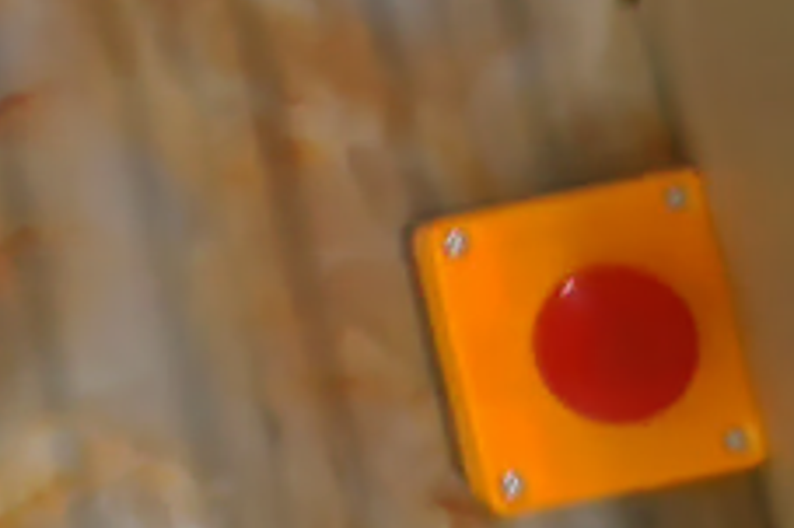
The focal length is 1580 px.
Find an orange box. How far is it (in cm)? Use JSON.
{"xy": [571, 281], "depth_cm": 38.9}
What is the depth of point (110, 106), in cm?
47.3
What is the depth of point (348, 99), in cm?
47.4
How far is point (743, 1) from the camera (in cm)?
29.7
